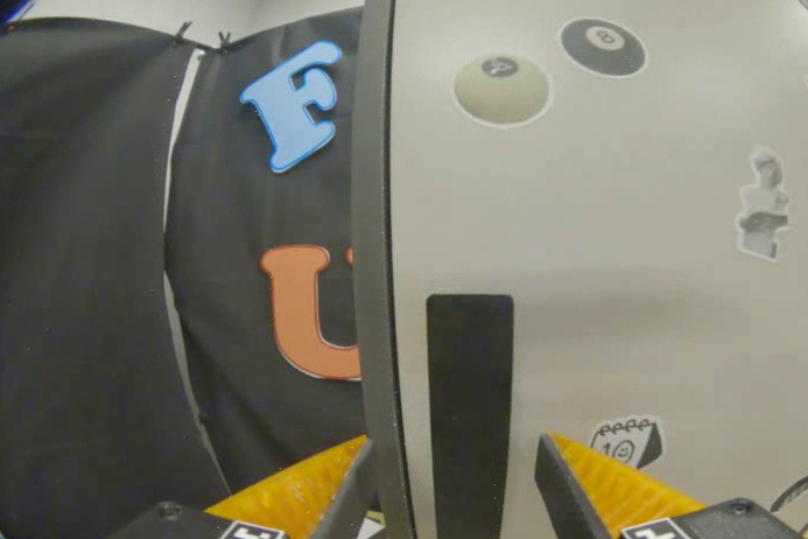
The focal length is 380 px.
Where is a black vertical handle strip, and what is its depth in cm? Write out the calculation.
Location: (469, 418)
Endpoints: (430, 422), (510, 422)
Apparent size = 510 - 430 = 80 px
True size: about 4.3 cm
Distance from the camera = focal length * true size / apparent size = 380 * 4.3 / 80 = 20.4 cm
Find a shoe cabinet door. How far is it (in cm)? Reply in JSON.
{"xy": [655, 313], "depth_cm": 15.4}
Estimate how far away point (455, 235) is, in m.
0.173
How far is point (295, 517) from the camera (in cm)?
8.0
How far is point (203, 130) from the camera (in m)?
0.772
